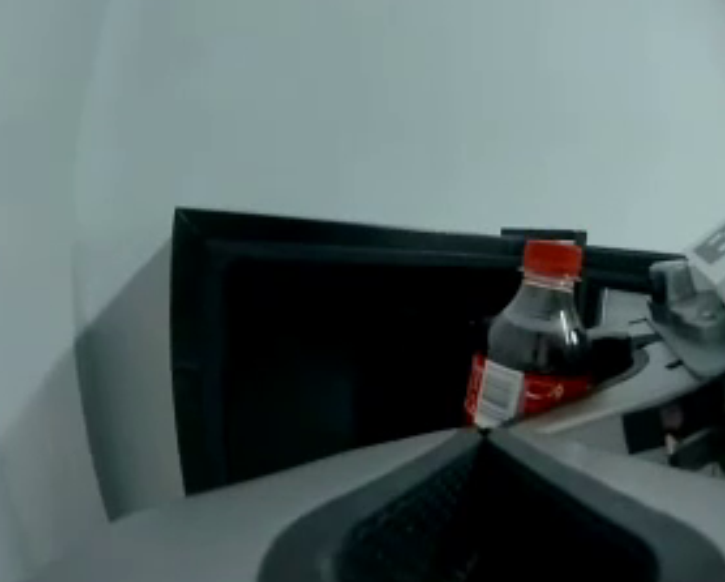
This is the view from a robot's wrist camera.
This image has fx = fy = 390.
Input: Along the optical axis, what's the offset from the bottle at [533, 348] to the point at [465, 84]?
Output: about 546 mm
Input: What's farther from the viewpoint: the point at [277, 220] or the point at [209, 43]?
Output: the point at [209, 43]
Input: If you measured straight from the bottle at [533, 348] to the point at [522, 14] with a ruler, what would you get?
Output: about 896 mm
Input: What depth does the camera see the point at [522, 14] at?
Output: about 712 mm
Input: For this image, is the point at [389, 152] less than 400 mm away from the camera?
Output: nope
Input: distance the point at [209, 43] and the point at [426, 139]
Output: about 418 mm
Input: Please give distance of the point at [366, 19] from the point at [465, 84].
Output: about 237 mm
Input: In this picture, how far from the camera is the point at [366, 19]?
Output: about 631 mm
